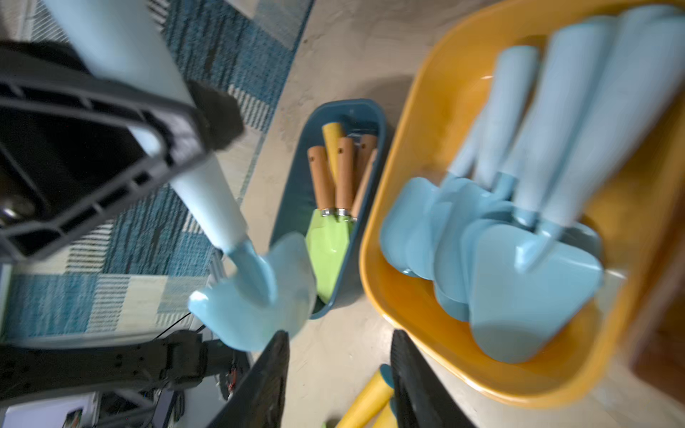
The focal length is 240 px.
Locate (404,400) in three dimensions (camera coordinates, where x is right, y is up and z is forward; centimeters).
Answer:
(2.2, -5.9, 8.1)

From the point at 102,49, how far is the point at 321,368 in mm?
366

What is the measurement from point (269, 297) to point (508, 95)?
0.713ft

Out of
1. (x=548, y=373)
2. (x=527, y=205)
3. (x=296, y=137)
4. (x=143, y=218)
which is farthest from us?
(x=143, y=218)

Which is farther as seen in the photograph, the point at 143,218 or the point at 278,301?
the point at 143,218

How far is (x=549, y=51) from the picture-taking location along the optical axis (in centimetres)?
14.9

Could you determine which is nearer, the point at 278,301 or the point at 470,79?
the point at 278,301

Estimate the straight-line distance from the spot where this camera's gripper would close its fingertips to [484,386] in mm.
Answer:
111

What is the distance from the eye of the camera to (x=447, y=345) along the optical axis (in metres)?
0.18

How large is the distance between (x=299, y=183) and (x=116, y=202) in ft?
0.93

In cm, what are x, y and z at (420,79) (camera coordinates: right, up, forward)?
(7.5, 11.3, 22.0)

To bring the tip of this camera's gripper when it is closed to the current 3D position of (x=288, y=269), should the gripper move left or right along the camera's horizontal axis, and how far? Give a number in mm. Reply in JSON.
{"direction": "left", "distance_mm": 28}

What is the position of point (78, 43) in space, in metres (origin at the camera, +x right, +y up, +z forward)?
(-0.078, 0.047, 0.072)

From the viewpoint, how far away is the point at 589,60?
136 millimetres

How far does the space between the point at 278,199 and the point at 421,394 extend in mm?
476

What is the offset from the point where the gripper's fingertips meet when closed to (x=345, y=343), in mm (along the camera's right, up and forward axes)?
(9, -109, 218)

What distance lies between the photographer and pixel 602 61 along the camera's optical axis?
0.441 ft

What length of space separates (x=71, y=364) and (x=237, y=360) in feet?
0.81

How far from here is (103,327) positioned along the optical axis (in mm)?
666

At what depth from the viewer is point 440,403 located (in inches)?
2.45

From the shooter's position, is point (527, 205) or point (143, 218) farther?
point (143, 218)

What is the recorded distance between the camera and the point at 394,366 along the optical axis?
0.09m

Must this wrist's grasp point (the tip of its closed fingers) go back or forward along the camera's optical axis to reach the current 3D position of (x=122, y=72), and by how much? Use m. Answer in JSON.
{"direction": "back", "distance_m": 0.019}

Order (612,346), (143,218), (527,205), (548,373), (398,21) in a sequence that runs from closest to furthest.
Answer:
(612,346) → (548,373) → (527,205) → (398,21) → (143,218)

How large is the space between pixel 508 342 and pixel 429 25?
33.8 centimetres

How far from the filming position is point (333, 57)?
459 millimetres

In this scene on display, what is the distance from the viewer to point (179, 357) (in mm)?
431
